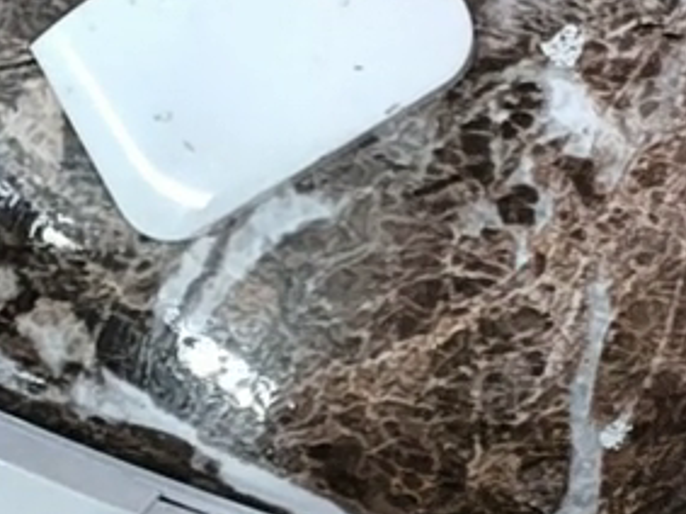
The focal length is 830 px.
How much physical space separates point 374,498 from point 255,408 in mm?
23

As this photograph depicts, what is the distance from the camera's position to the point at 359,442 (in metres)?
0.121

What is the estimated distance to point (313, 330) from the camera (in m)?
0.120

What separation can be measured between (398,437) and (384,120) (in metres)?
0.047

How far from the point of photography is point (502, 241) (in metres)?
0.115

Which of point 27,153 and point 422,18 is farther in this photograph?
point 27,153

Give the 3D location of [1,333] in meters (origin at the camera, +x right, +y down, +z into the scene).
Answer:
(-0.055, 0.013, 0.127)

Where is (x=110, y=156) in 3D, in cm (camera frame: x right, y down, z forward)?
(-3.2, -1.4, 11.0)

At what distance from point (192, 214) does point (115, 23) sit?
28mm

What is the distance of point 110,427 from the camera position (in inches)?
4.98

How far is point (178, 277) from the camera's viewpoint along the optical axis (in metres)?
0.122

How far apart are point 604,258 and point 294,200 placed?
0.147 ft

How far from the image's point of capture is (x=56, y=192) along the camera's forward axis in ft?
0.401

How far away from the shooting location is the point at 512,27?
4.34 inches

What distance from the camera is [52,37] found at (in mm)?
108

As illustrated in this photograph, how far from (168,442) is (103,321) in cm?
2.2

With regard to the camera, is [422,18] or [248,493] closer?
[422,18]

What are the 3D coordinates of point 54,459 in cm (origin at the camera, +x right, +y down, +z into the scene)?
(-4.2, 3.1, 11.6)

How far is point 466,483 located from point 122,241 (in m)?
0.063

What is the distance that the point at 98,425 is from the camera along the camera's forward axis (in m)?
0.127
